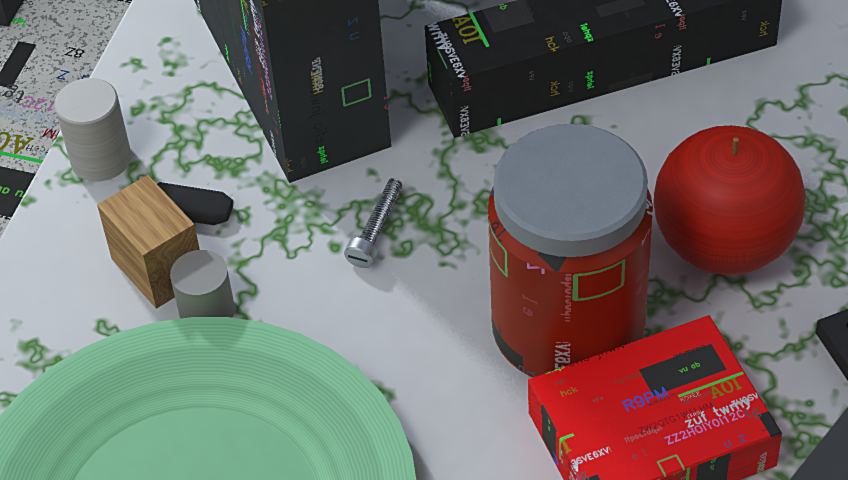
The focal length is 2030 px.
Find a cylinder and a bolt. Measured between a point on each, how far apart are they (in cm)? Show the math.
Cylinder: pixel (93, 129), depth ≈ 100.5 cm
Bolt: pixel (364, 245), depth ≈ 98.2 cm
Gap across the image ≈ 14.7 cm
Depth gap = 100.5 - 98.2 = 2.3 cm
Straight-line distance = sqrt(gap across the image^2 + depth gap^2) = sqrt(14.7^2 + 2.3^2) = 14.9 cm
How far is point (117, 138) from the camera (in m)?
1.020
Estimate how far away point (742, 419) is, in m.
0.893
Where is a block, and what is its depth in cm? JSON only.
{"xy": [147, 237], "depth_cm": 95.6}
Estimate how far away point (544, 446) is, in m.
0.922
